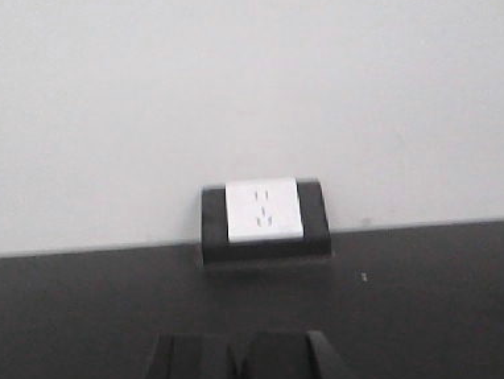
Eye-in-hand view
how far away is the wall socket near <264, 206> from the camera in this shot
Answer:
Approximately 74.5 centimeters.
How broad is the wall socket near <264, 206>?
Answer:
Approximately 8.3 centimeters.
